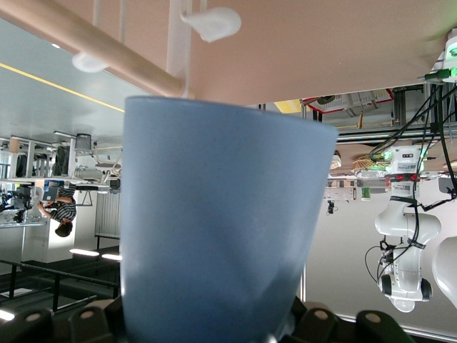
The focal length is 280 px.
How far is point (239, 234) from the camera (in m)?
0.085
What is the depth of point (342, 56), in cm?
46.1
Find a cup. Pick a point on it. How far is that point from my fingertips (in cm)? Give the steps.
Where the fingertips would meet: pixel (213, 279), depth ≈ 16.4 cm
Cup: pixel (224, 180), depth ≈ 7.9 cm
Forward = object depth - fingertip depth = 7.9 - 16.4 = -8.5 cm
Right of the fingertips ≈ 0.9 cm
Down from the fingertips ≈ -6.1 cm
Total distance = √(forward² + right² + down²) = √((-8.5)² + 0.9² + (-6.1)²) = 10.5 cm
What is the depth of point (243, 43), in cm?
43.1
